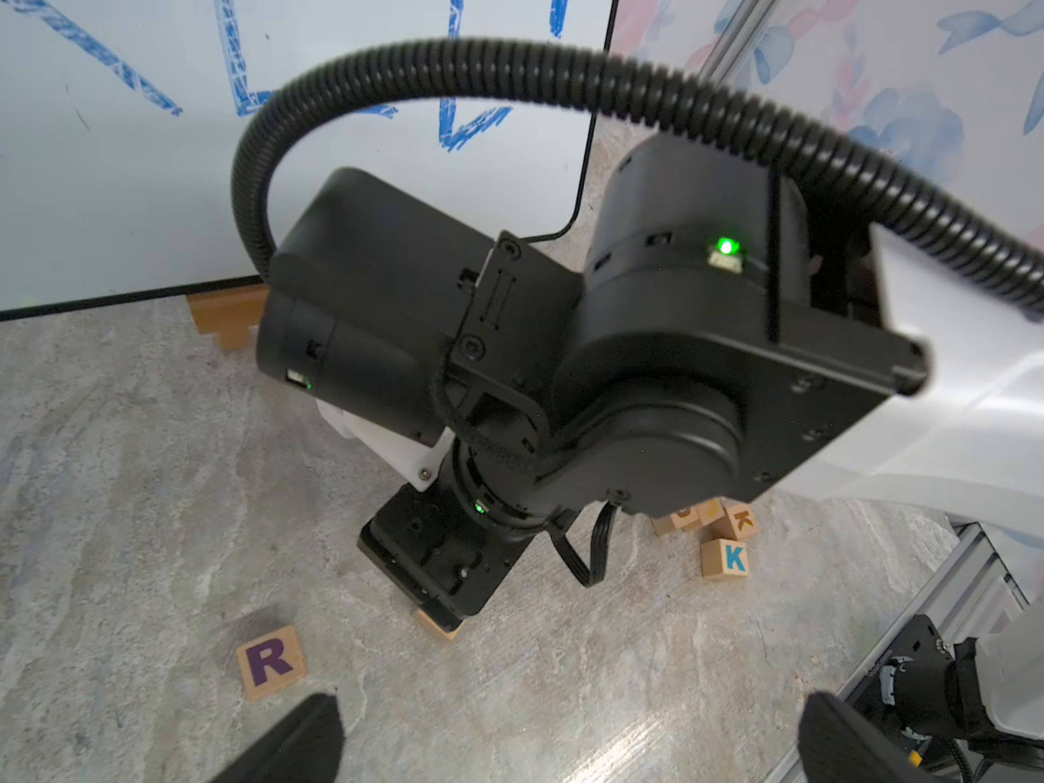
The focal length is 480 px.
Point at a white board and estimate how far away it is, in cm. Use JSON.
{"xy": [73, 110], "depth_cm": 22.7}
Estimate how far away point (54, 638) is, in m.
0.261
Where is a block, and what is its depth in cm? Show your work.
Pixel: (269, 655)
Opposite edges: (260, 636), (281, 688)
Size in the image = sqrt((281 - 260)**2 + (688 - 636)**2) = 56 px
Actual size ~ 3.0 cm
Depth = focal length * actual size / size in the image = 480 * 3.0 / 56 = 25.7 cm
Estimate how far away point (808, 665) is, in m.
0.465
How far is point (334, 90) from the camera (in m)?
0.107
